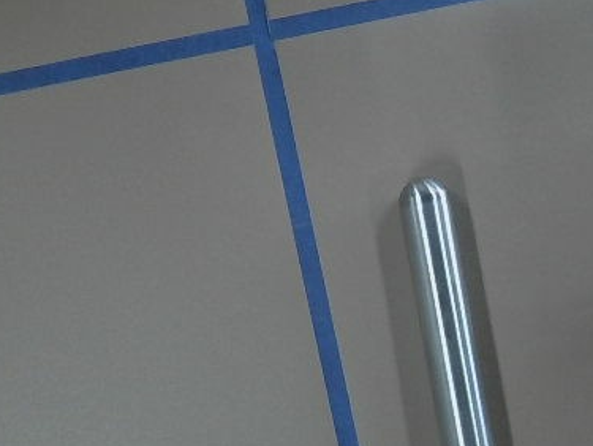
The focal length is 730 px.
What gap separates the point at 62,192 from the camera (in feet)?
1.173

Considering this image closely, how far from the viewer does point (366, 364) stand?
0.354 m

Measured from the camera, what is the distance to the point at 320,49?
1.174ft

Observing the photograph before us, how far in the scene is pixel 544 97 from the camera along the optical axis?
1.168 feet

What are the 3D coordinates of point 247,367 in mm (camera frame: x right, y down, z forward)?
(-24, 71, 355)

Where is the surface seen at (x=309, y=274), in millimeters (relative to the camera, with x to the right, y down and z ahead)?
(6, 25, 356)

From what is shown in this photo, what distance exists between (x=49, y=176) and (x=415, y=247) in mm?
176

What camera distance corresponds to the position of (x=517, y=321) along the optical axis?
1.161 ft

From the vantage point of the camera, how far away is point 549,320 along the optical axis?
0.354m

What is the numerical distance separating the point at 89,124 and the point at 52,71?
1.15 inches

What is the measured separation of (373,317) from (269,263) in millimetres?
57

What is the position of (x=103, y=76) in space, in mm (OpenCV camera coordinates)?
(-91, -69, 358)

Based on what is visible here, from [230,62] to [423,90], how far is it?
0.093 m

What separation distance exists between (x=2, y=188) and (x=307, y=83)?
153 mm

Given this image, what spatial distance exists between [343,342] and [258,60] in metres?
0.141

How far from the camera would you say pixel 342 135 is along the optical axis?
35.7cm

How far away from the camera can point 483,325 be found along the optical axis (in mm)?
354

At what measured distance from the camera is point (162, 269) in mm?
356
